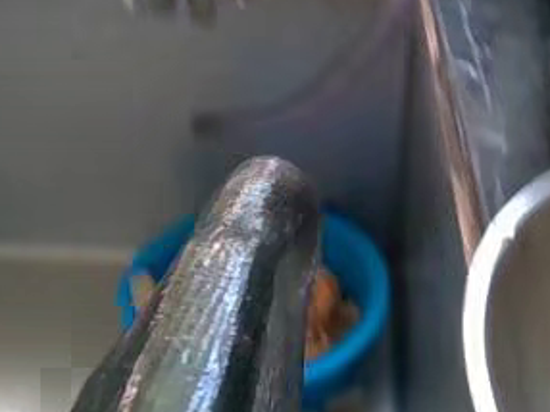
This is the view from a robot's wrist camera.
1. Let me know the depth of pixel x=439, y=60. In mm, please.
341
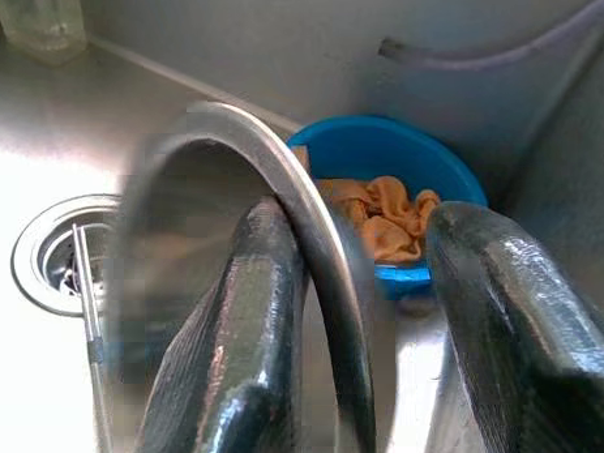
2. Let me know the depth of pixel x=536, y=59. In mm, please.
344
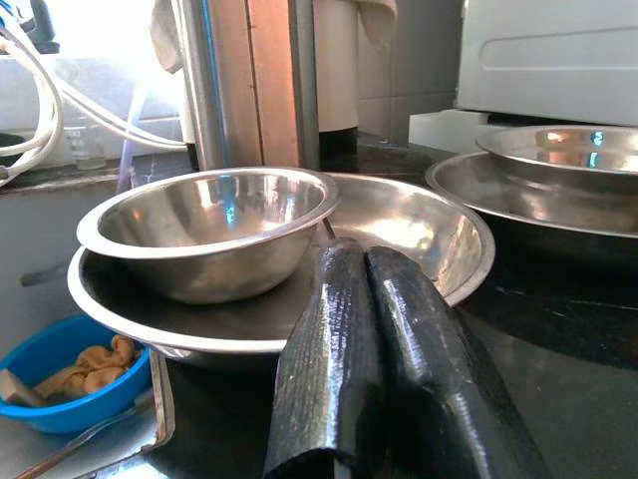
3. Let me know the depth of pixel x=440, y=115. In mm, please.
567
